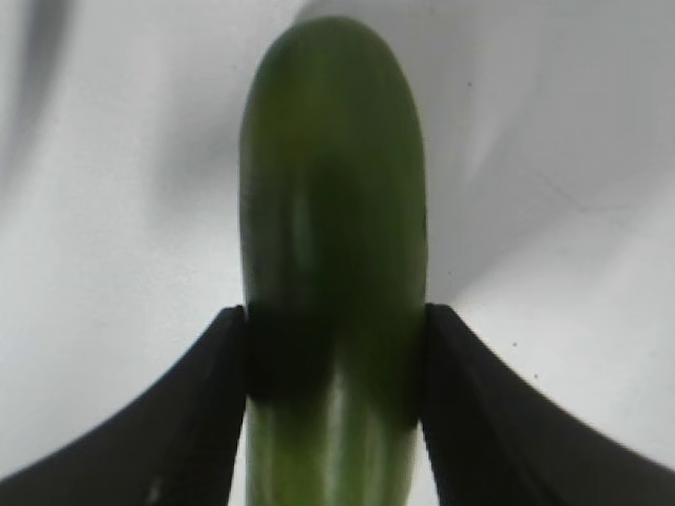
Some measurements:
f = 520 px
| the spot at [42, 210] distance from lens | 14.7 centimetres. |
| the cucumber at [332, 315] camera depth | 10.0 centimetres. |
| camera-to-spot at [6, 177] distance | 14.5 centimetres. |
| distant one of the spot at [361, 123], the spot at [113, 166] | The spot at [113, 166]. |
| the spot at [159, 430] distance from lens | 7.2 centimetres. |
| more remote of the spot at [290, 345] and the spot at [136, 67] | The spot at [136, 67]. |
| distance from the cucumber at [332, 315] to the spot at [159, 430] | 3.8 centimetres. |
